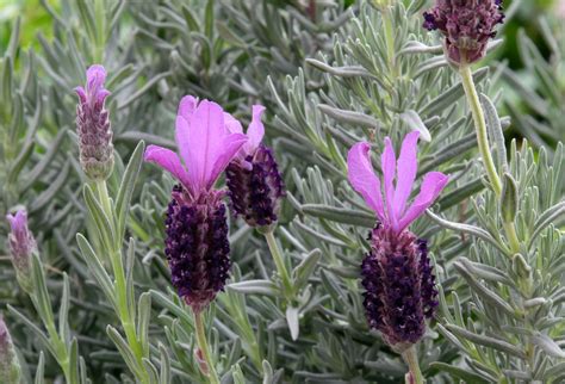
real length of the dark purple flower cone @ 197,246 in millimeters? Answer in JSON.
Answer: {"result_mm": 26}
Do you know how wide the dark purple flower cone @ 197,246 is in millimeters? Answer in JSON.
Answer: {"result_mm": 14}
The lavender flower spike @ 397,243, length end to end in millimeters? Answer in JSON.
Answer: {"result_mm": 44}
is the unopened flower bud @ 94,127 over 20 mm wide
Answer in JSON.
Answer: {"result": false}
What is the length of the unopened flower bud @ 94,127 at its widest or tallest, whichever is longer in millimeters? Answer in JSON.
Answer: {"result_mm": 24}
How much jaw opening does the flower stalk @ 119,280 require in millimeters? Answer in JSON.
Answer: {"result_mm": 2}
